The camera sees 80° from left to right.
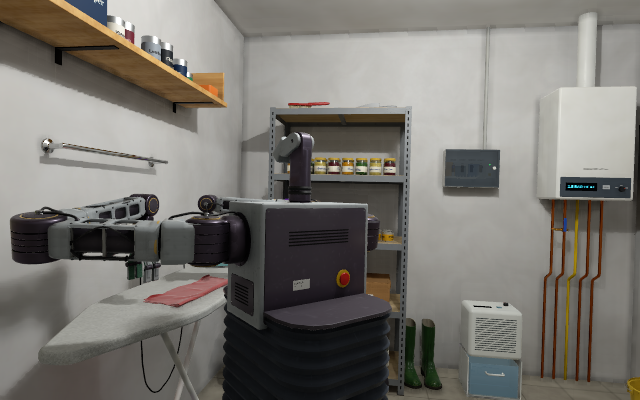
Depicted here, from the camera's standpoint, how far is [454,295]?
2.766 metres

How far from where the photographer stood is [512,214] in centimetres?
270.5

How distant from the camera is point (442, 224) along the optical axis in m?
2.772

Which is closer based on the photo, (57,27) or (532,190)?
(57,27)

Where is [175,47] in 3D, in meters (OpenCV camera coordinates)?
(-0.745, -0.786, 1.968)

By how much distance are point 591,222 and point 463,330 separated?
1.171 m

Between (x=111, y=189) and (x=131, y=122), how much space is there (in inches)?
12.26

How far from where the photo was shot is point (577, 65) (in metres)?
2.502

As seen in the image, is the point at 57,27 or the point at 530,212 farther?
the point at 530,212

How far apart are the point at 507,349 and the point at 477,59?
1.960 meters

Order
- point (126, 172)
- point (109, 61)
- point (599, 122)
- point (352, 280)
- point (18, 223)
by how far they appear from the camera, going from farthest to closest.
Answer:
1. point (599, 122)
2. point (126, 172)
3. point (109, 61)
4. point (352, 280)
5. point (18, 223)

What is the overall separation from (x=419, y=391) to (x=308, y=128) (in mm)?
1965

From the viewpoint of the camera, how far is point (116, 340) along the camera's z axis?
0.929 meters

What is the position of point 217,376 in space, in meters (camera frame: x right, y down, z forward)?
(-0.690, 1.188, 2.570)

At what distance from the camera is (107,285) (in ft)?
4.951

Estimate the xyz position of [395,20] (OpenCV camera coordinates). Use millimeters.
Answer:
(519, -1233, 2623)

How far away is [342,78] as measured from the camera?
2.863 metres

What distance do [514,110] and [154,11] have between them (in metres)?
2.345

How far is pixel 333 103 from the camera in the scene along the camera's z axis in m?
2.874

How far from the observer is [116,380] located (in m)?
1.578

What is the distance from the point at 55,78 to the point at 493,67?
2616 mm

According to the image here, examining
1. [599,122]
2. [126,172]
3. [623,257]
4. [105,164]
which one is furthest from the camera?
[623,257]
